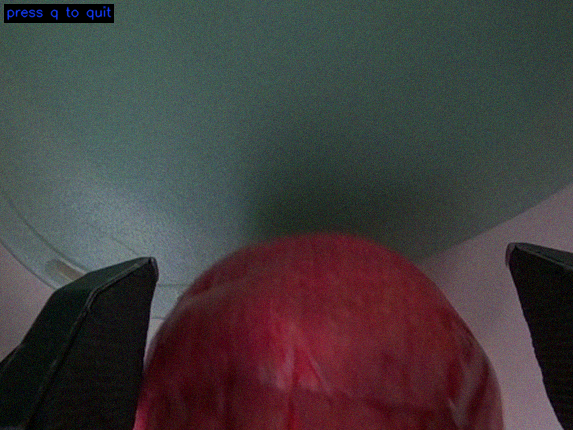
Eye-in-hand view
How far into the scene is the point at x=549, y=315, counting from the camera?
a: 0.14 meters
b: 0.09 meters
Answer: b
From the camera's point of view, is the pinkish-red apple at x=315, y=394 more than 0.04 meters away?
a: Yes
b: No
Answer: a
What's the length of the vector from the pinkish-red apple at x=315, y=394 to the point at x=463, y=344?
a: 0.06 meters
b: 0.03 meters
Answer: b
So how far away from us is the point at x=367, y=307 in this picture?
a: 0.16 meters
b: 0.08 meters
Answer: b
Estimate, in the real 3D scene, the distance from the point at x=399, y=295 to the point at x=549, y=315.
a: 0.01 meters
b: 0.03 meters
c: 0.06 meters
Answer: b
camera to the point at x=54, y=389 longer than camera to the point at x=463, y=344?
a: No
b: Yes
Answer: a
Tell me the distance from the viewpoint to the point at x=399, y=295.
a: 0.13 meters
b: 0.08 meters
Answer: b
